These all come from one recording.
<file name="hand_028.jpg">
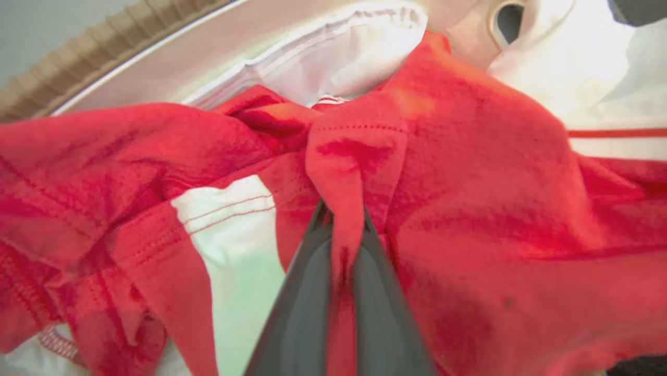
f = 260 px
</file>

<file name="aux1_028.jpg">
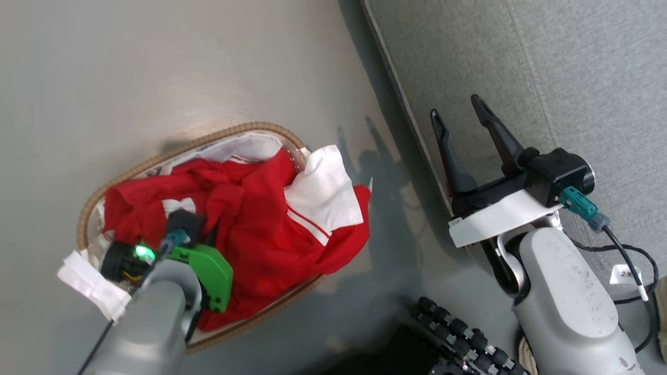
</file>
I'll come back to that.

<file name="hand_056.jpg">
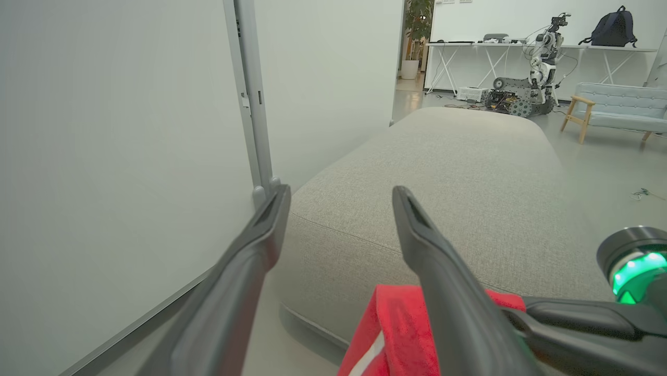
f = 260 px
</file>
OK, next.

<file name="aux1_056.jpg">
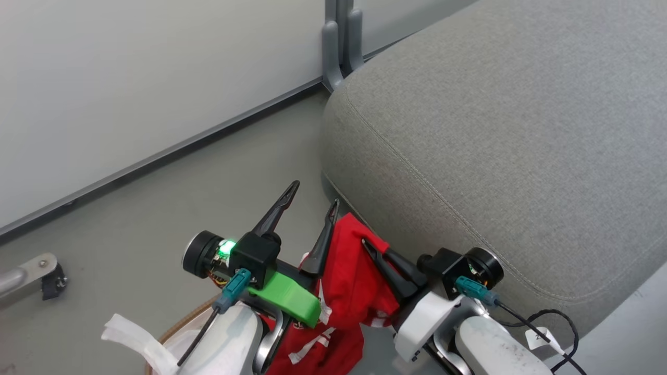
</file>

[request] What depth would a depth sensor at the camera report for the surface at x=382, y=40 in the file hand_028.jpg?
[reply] Approx. 16.3 cm
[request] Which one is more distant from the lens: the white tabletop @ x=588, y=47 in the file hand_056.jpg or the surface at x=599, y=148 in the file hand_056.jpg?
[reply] The white tabletop @ x=588, y=47 in the file hand_056.jpg
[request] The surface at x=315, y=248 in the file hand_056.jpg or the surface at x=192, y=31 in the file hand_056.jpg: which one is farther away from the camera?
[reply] The surface at x=192, y=31 in the file hand_056.jpg
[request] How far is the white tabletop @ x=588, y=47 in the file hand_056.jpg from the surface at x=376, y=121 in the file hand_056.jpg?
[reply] Approx. 301.5 cm
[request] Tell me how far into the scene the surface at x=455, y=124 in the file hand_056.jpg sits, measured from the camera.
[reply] Approx. 83.8 cm
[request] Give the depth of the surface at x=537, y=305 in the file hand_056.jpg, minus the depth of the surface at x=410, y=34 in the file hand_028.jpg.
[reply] -4.2 cm
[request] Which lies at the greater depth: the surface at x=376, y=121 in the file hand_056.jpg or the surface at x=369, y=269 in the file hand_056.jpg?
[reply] The surface at x=376, y=121 in the file hand_056.jpg
